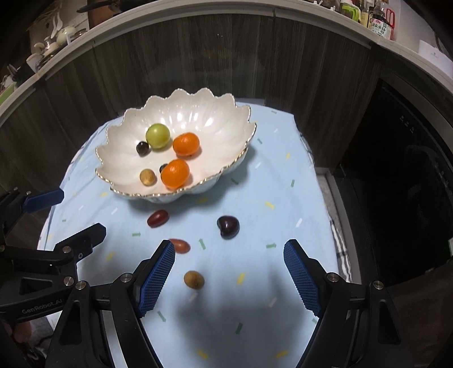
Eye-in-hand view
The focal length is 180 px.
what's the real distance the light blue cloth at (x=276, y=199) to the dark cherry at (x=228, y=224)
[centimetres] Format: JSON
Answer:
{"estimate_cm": 8.6}
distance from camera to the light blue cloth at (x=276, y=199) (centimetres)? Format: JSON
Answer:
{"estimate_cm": 25.7}
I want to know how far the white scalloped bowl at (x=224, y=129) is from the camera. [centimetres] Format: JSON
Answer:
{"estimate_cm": 33.1}
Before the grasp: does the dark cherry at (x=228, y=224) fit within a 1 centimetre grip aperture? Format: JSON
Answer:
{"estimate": false}
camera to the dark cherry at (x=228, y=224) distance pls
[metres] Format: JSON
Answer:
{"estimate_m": 0.218}
